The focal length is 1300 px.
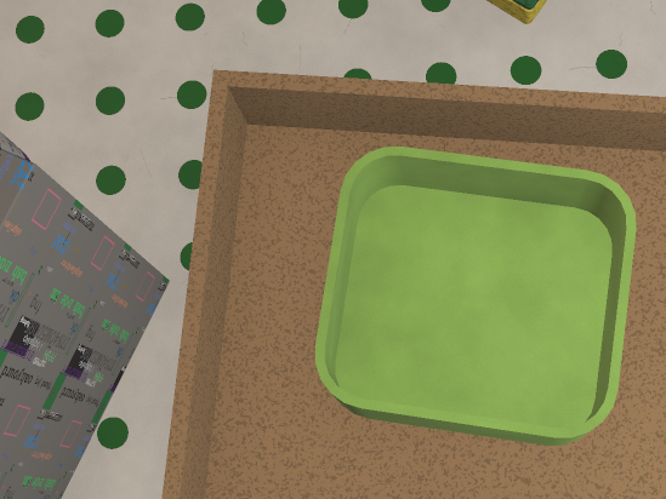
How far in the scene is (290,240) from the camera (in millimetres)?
792

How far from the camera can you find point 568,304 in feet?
2.512

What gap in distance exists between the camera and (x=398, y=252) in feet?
2.564

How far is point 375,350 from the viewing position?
2.528 ft

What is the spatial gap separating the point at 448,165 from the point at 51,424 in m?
0.260

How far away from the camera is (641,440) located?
0.749 meters

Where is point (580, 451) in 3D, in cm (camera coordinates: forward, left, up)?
(75.1, -14.3, -11.7)

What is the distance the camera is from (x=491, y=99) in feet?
2.377

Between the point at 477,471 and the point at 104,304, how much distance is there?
0.235 meters

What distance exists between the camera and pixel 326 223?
31.20 inches

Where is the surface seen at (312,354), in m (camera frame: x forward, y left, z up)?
(0.776, 0.012, -0.063)

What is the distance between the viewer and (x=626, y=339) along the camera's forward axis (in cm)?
76.1

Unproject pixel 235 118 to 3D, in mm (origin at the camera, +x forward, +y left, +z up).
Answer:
(772, 58, 78)

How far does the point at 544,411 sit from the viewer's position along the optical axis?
2.474 feet

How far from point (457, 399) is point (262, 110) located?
8.15 inches
